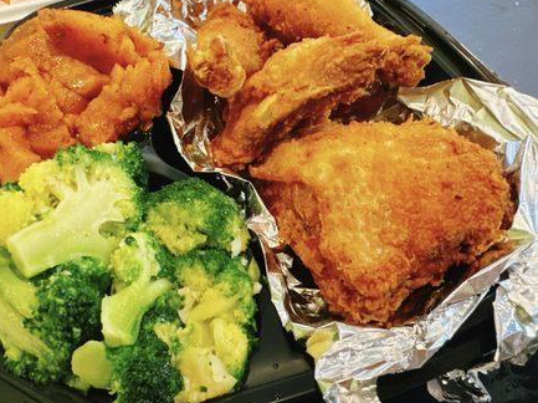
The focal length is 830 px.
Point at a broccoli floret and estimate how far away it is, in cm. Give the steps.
Pixel: (214, 324)
Endpoints: (208, 398), (218, 250)
Span in the image = sqrt((218 - 208)^2 + (398 - 250)^2) = 148 px
Physical span ≈ 6.6 cm
Depth = focal length * physical span / span in the image = 830 * 6.6 / 148 = 37.0 cm
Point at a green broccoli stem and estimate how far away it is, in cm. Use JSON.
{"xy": [5, 299], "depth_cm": 36.6}
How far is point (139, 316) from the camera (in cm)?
35.8
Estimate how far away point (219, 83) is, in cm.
40.5
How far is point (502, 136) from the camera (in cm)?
41.1
